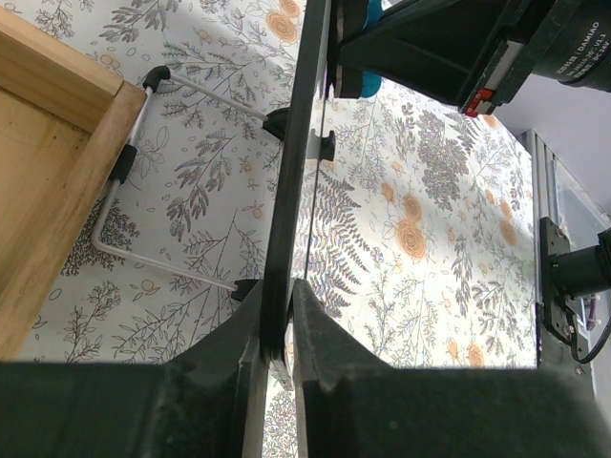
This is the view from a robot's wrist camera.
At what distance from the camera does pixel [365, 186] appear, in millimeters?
approx. 424 mm

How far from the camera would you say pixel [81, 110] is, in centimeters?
approx. 24.0 cm

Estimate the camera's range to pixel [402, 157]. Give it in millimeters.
approx. 485 mm

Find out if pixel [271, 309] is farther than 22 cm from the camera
no

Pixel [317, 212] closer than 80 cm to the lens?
yes

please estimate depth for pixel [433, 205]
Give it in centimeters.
approx. 49.0 cm

